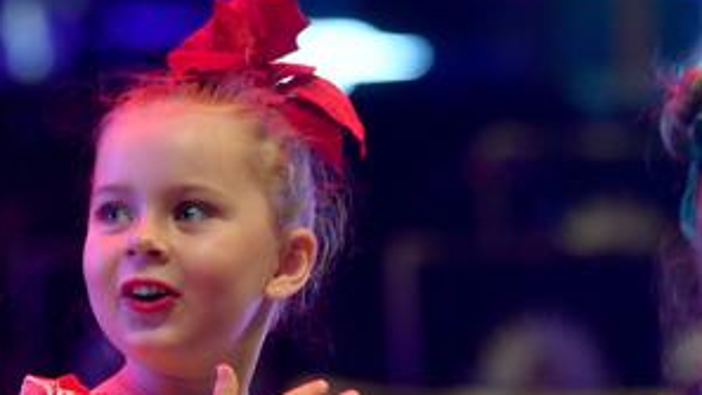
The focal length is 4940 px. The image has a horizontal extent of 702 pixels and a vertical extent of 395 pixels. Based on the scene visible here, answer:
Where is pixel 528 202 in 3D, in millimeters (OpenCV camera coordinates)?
(479, 13, 13333)

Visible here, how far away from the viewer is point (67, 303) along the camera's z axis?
6.10 meters

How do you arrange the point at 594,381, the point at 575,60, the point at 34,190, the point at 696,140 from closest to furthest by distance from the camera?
the point at 696,140 → the point at 594,381 → the point at 34,190 → the point at 575,60

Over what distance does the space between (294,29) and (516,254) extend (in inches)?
236

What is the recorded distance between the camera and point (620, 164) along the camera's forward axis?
13167mm

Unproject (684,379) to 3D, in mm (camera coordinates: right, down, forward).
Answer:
(560, 306, 8277)

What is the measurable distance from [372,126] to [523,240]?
1.99 m

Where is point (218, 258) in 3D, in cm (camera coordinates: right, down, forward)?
(-12, 6, 459)

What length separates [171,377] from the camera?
4688mm

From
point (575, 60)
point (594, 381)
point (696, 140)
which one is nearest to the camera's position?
point (696, 140)

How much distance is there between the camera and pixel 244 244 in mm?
4643

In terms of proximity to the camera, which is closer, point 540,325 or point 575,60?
point 540,325

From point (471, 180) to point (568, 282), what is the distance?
2437 mm

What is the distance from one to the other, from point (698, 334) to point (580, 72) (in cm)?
894

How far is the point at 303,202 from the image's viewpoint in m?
4.88

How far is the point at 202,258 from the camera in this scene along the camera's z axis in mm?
4573

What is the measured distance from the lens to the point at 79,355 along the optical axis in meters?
7.89

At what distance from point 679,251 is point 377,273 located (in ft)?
20.9

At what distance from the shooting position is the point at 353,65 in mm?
16591

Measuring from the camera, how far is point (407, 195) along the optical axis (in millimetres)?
13338

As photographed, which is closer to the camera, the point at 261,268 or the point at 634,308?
the point at 261,268

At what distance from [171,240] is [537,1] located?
34.5ft
